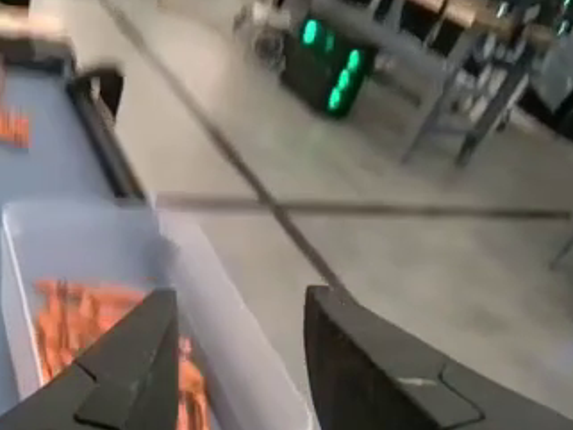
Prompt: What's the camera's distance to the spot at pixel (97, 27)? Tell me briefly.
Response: The spot at pixel (97, 27) sits 335 centimetres from the camera.

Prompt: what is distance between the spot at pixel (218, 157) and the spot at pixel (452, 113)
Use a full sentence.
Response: In the real scene, the spot at pixel (218, 157) and the spot at pixel (452, 113) are separated by 173 centimetres, point to point.

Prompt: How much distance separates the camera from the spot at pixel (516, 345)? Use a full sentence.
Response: In this image, the depth of the spot at pixel (516, 345) is roughly 222 centimetres.

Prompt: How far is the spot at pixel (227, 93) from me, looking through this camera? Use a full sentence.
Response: From where the picture was taken, the spot at pixel (227, 93) is about 327 centimetres away.

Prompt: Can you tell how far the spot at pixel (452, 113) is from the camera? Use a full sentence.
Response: From the viewpoint of this photo, the spot at pixel (452, 113) is 368 centimetres away.

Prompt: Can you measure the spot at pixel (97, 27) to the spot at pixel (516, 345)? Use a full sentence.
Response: From the spot at pixel (97, 27) to the spot at pixel (516, 345) it is 276 centimetres.

